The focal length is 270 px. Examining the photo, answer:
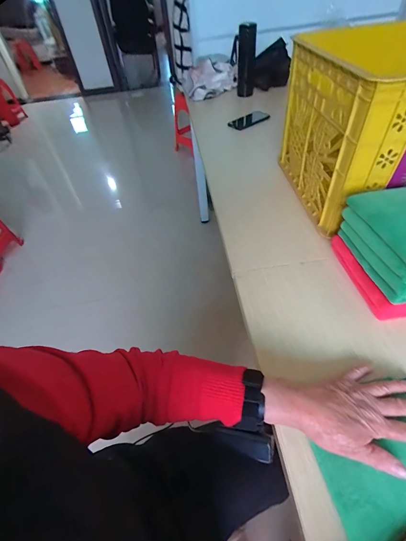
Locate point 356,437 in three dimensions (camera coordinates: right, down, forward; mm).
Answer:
(167, 182, 294)

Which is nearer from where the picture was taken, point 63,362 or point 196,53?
point 63,362

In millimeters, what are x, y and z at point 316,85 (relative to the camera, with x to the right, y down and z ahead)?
(227, -371, 540)

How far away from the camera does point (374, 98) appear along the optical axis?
1.237ft

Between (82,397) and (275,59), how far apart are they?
1.713m

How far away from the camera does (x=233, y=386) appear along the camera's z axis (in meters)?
0.317

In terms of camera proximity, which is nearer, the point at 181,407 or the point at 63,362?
the point at 63,362

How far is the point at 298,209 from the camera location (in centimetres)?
65.4

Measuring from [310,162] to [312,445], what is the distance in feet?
1.810

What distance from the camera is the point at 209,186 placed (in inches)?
73.59

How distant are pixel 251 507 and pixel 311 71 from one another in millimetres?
823

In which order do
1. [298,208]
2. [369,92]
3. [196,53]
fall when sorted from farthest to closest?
[196,53] > [298,208] > [369,92]

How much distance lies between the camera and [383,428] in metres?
0.307

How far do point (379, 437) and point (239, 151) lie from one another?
1.707m

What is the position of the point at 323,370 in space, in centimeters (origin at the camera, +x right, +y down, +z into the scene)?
(17.1, 14.2, 38.4)

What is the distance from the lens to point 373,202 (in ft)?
1.321

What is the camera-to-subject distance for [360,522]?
0.880 feet

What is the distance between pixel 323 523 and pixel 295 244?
43.8 centimetres

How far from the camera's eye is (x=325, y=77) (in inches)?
19.90

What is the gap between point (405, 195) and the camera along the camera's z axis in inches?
15.99

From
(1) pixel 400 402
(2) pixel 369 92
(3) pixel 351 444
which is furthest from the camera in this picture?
(2) pixel 369 92

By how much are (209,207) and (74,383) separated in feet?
5.941

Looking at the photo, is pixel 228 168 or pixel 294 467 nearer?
pixel 294 467
